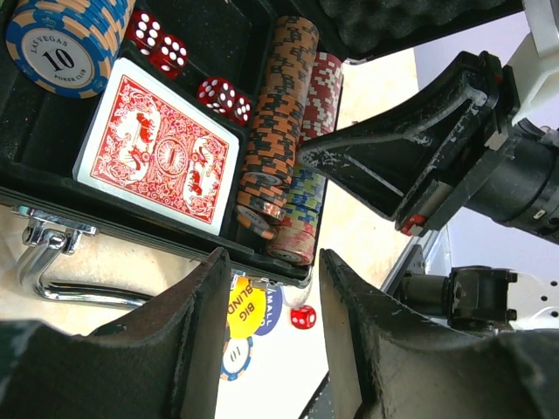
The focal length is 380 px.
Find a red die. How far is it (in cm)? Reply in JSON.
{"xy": [169, 57], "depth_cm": 20.3}
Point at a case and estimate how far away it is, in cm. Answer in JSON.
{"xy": [14, 122], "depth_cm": 16.1}
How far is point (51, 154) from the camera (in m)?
0.170
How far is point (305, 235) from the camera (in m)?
0.278
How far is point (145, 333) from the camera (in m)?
0.071
